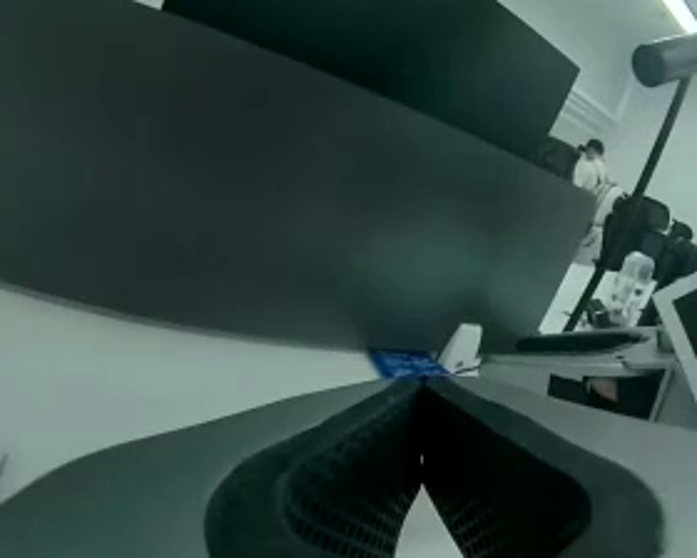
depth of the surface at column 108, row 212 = 27.1 cm
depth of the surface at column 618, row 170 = 341.4 cm
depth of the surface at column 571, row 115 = 336.0 cm
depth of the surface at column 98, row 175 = 25.5 cm
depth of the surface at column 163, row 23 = 21.3 cm
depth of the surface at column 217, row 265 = 31.6 cm
